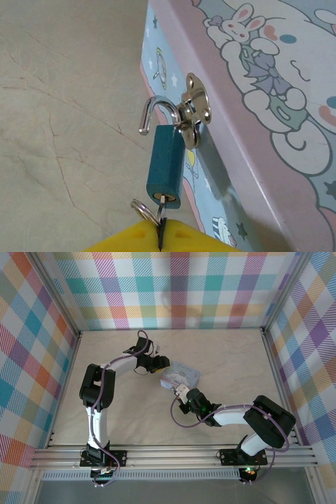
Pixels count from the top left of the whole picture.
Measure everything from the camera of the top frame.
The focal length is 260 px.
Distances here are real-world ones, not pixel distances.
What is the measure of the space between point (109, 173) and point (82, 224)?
31 millimetres

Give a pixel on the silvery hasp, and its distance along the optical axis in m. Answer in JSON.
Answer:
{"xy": [194, 109], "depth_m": 0.105}

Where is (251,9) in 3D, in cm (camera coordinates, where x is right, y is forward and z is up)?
(3.9, 12.6, 5.5)

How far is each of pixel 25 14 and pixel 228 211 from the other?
0.20 m

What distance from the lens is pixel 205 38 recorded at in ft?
0.35

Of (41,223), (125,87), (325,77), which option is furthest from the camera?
(125,87)

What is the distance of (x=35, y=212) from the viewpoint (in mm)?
128

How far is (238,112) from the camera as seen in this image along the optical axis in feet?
0.29

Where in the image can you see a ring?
(140, 210)

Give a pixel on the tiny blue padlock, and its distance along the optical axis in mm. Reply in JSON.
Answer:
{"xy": [167, 166], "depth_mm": 92}

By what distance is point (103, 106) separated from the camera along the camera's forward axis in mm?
169

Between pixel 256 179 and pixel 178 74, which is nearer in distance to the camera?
pixel 256 179

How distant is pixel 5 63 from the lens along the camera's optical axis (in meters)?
0.17

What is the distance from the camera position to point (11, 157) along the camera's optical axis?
0.14 meters

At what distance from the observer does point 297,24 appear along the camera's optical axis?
0.12m

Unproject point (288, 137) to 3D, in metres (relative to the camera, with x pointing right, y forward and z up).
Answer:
(0.040, 0.087, -0.004)

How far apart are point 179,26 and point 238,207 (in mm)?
74

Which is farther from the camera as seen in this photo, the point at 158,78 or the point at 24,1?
the point at 24,1

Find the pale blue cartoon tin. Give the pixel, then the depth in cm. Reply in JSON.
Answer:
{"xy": [279, 76], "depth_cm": 10.3}

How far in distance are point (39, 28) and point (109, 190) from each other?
0.14 metres

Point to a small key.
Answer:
[160, 212]

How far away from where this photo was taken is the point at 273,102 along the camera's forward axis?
94mm
